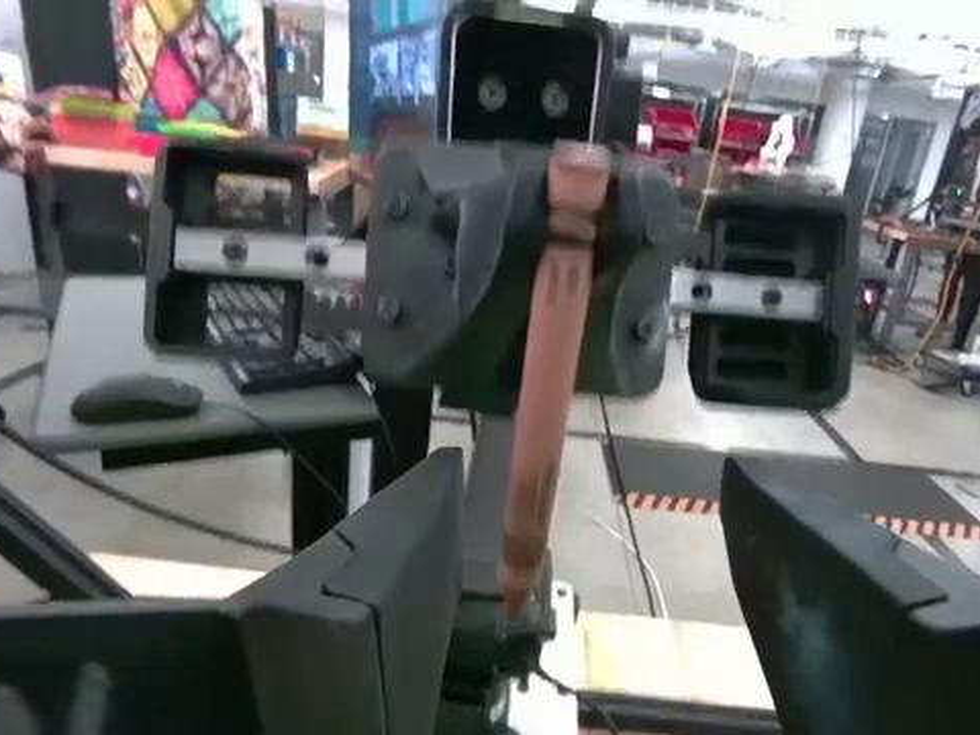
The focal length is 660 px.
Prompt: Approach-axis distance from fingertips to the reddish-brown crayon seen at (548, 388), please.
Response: Still 1.3 centimetres.

